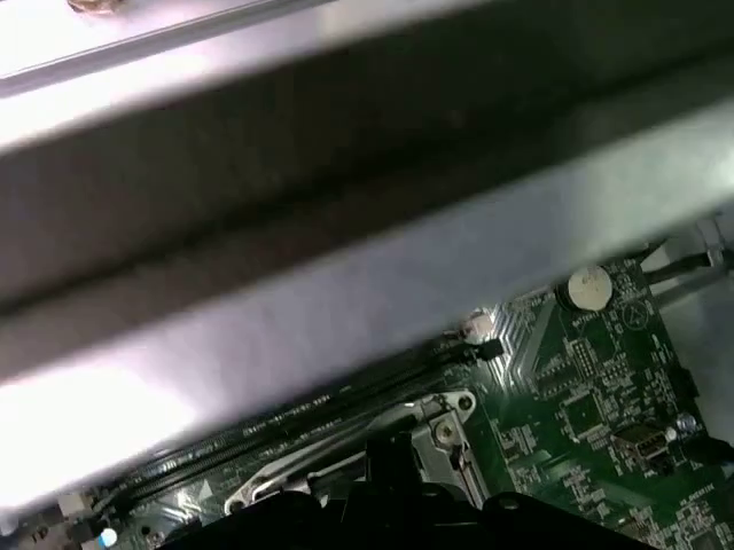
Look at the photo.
**How far is the spot at pixel (103, 23) from me, looking through this camera? Report lengths in centimetres. Reply in plain English.**
Roughly 19.0 centimeters.

**Find the distance between the spot at pixel (665, 298) and the camera. Report lengths in centimetres. Reply in plain English.**
21.4 centimeters.

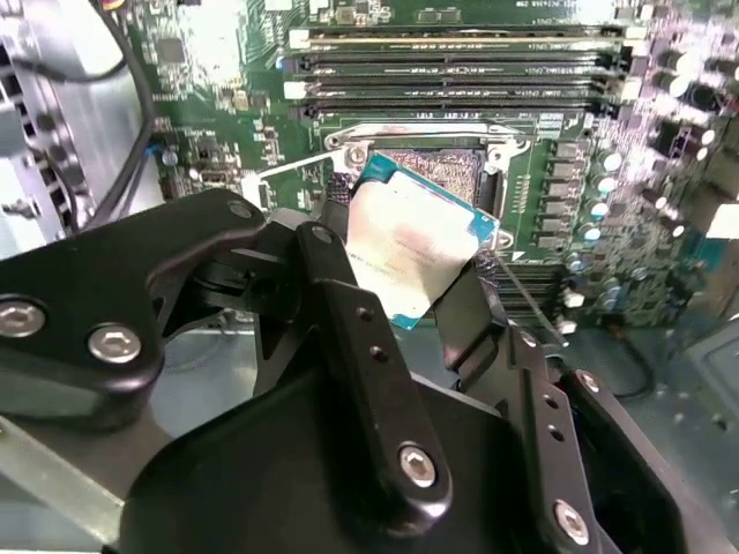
**How far is the spot at pixel (504, 294) from me, looking through this camera? Report lengths in centimetres. Reply in plain English.**
Roughly 27.6 centimeters.

**Find the distance between the spot at pixel (460, 470) and the camera. Report lengths in centimetres. Reply in plain English.**
7.3 centimeters.

